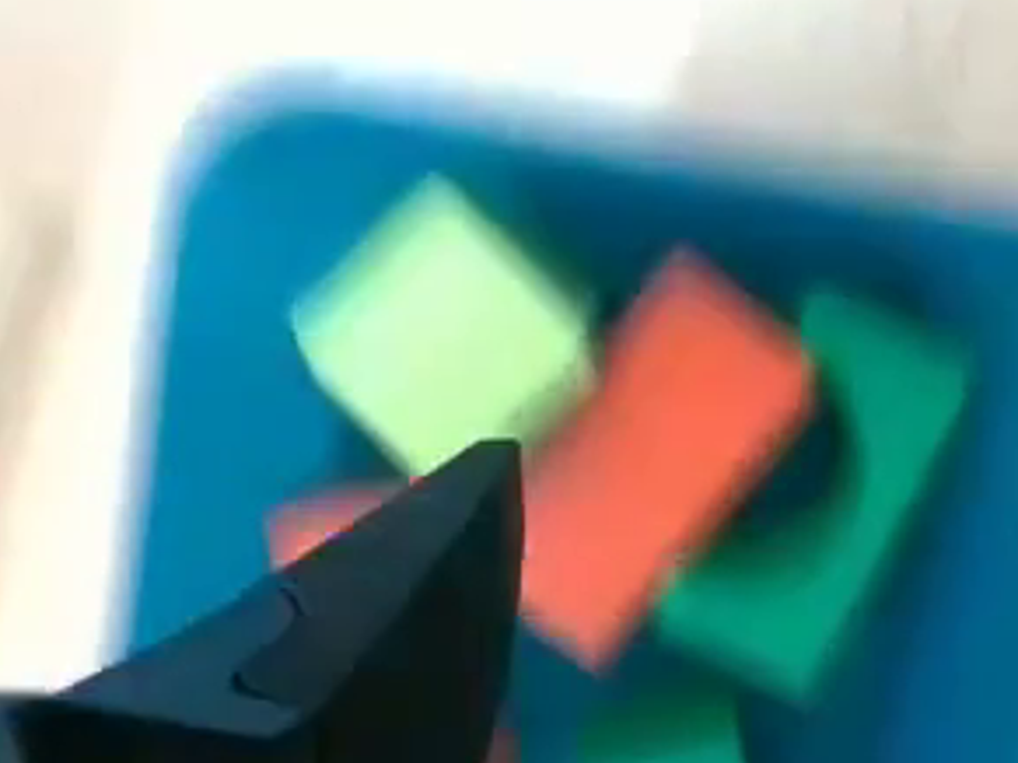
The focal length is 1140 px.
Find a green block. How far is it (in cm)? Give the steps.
Location: (442, 334)
Edge pixels: (360, 426), (531, 260)
Size in the image = √((531 − 360)² + (426 − 260)²) = 238 px
True size ≈ 3.1 cm
Distance = focal length × true size ÷ size in the image = 1140 × 3.1 ÷ 238 = 14.8 cm
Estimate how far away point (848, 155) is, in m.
0.21
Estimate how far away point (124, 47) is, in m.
0.21
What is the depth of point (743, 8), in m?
0.20
